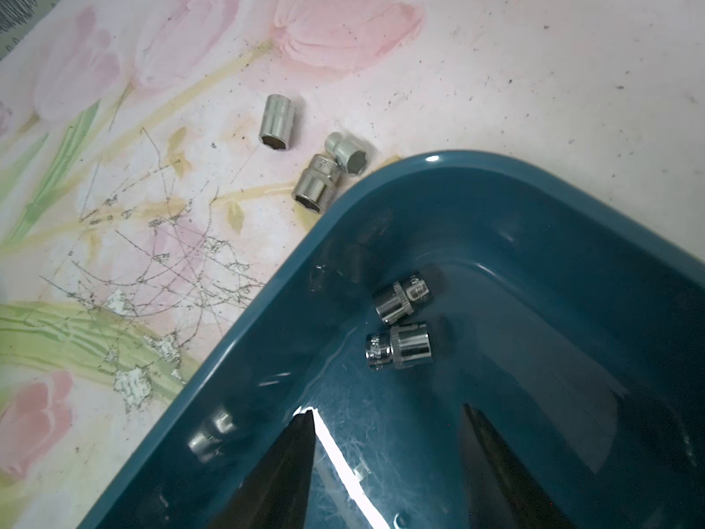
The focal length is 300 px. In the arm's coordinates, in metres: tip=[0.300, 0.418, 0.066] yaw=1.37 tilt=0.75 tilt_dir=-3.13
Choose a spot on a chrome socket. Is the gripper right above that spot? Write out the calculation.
Chrome socket: pixel (401, 348)
Going straight down, the gripper lands at: (404, 402)
Gap right in the image ≈ 0.001 m
Gap up in the image ≈ 0.023 m
Image right, in the arm's axes = (cos(yaw), sin(yaw)) = (cos(1.37), sin(1.37)) = (0.199, 0.980)
Image up, in the arm's axes = (-sin(yaw), cos(yaw)) = (-0.980, 0.199)
Move = gap right × image right + gap up × image up = 0.001 × (0.199, 0.980) + 0.023 × (-0.980, 0.199) = (-0.022, 0.006) m
Goal = tip + move = (0.300, 0.418) + (-0.022, 0.006) = (0.278, 0.424) m
Distance to move = √((-0.022)² + 0.006²) = 0.023 m
Lined up (within 0.02 m)? 0.023 ≥ 0.02, so no
